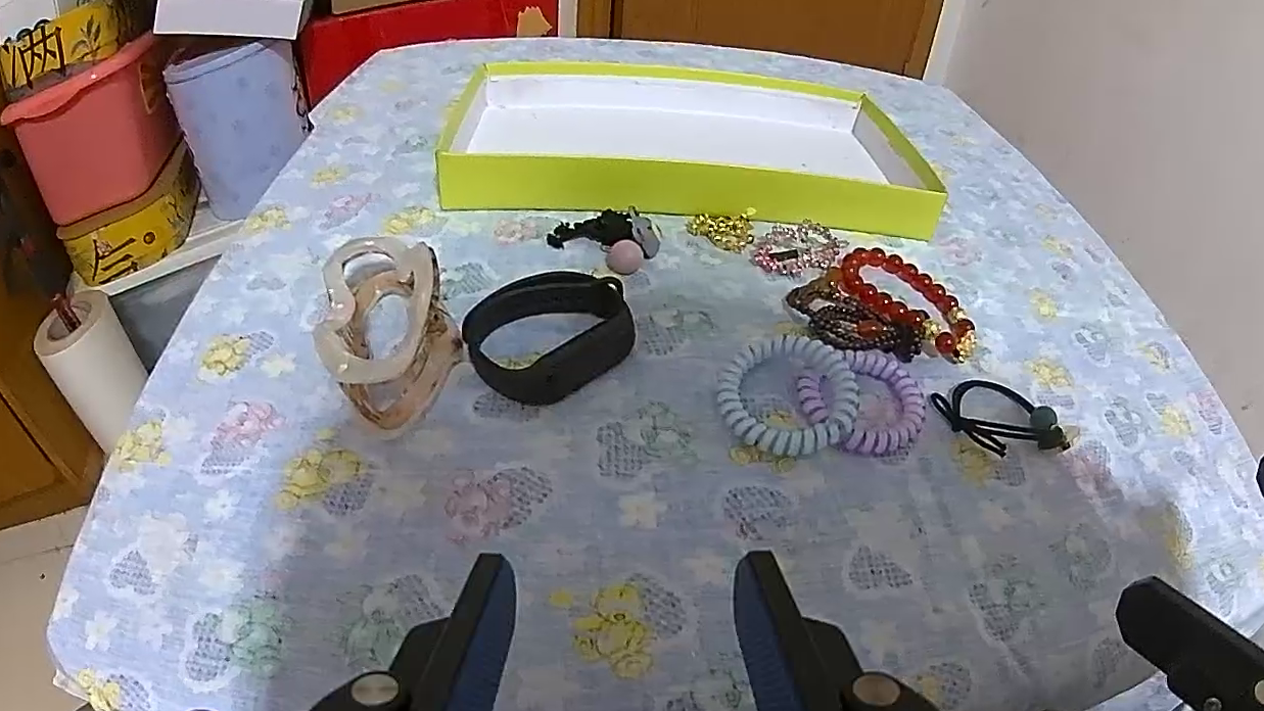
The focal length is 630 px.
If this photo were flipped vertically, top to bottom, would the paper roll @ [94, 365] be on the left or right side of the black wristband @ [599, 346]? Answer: Left.
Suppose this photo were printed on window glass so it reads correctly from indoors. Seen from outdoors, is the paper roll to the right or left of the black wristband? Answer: Right.
